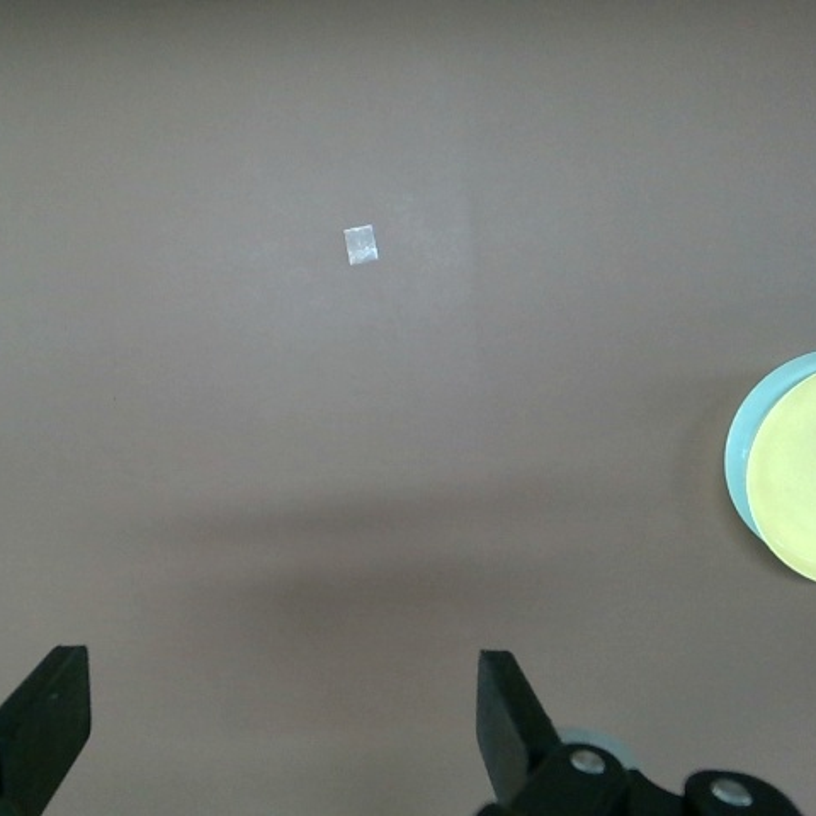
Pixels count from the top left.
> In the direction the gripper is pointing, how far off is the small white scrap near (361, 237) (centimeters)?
40.1 cm from the fingertips.
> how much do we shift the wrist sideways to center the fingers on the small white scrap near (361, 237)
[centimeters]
Close to 3.8 cm to the right.
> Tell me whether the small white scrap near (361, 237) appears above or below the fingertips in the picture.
The small white scrap near (361, 237) appears above the fingertips in the picture.
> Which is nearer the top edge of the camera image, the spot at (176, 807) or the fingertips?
The fingertips are closer to the top edge than the spot at (176, 807).
